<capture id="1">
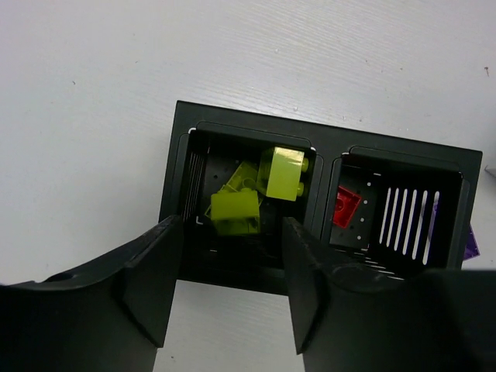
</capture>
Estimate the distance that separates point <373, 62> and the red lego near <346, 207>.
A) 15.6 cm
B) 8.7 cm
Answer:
A) 15.6 cm
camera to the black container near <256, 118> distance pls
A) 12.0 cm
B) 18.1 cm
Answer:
B) 18.1 cm
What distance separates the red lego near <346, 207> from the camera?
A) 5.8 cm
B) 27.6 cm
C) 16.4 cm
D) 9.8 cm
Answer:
B) 27.6 cm
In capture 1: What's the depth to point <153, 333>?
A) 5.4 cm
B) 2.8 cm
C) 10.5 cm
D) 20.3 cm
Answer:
C) 10.5 cm
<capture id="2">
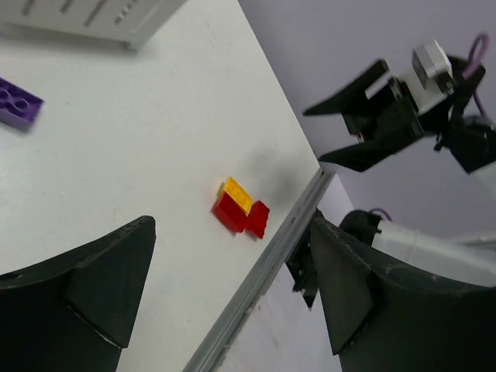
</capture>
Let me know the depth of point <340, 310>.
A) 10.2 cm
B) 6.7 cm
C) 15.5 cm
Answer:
A) 10.2 cm
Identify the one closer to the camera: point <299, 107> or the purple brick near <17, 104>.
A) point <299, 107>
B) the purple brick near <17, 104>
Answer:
B) the purple brick near <17, 104>
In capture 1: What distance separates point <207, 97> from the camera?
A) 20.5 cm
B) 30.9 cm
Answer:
B) 30.9 cm
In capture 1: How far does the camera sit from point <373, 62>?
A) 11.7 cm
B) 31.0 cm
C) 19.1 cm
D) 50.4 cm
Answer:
B) 31.0 cm
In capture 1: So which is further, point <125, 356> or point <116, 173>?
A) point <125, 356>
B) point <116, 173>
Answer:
B) point <116, 173>
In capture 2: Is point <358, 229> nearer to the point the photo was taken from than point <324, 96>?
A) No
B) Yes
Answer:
B) Yes
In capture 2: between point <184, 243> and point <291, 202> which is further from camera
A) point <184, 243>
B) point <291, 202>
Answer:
B) point <291, 202>
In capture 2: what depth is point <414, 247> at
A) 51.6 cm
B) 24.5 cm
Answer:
A) 51.6 cm
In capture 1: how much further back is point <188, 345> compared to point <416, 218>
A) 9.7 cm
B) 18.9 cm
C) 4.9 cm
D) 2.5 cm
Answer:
A) 9.7 cm
